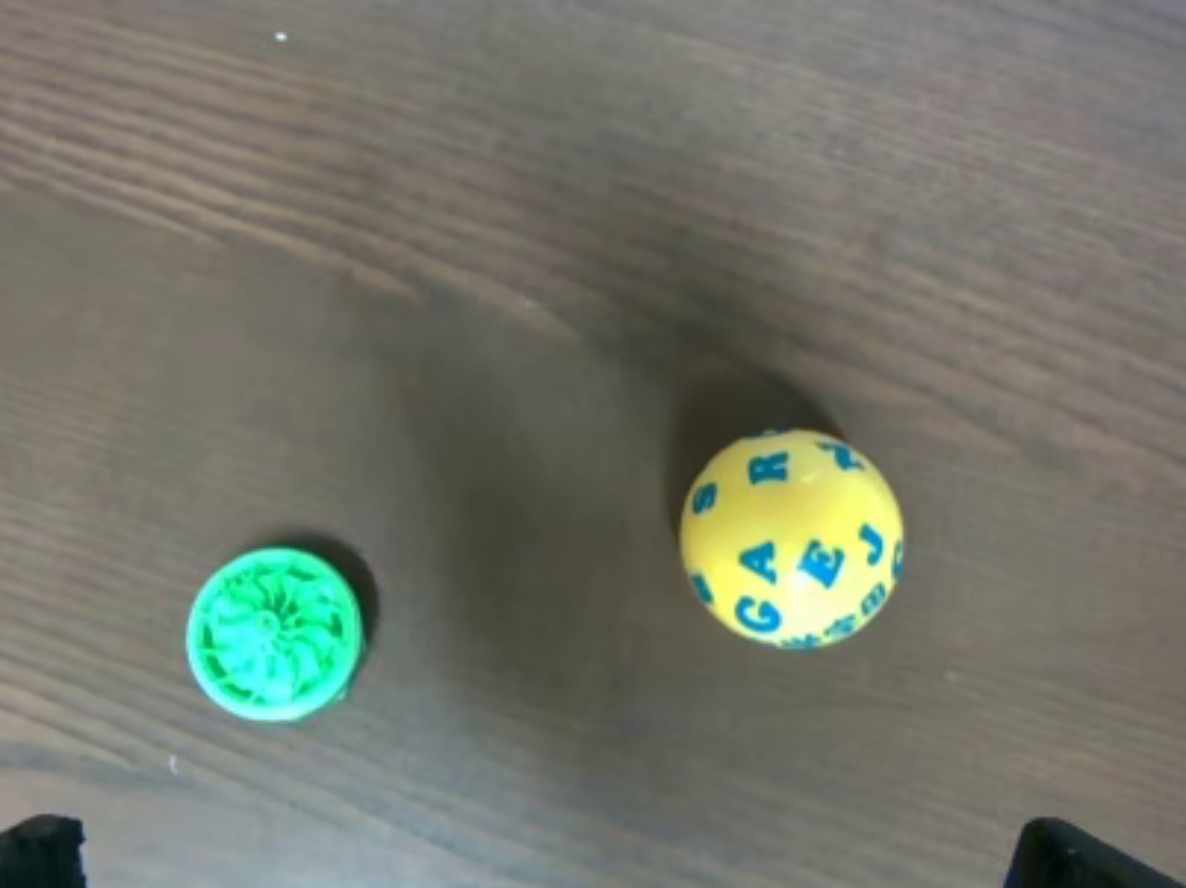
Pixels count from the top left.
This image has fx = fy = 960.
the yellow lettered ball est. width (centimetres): 6.3
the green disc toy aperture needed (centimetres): 5.3
